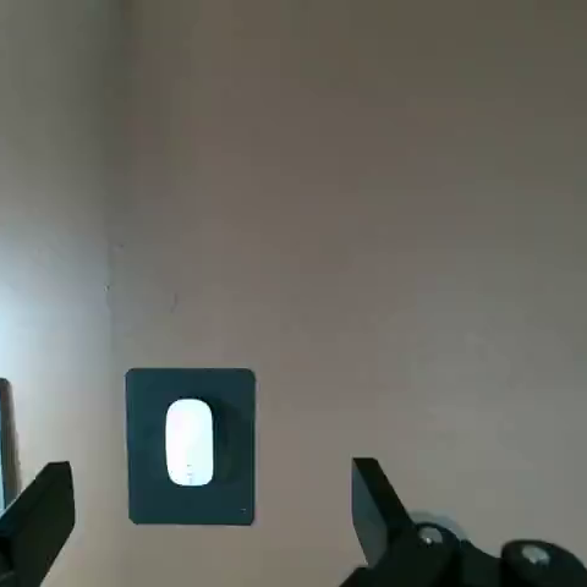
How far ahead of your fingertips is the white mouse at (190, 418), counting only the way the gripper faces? Roughly 40.9 centimeters
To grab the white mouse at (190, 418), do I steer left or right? Left
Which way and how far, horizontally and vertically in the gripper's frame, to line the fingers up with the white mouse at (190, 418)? 5.7 centimeters to the left, then 14.5 centimeters down
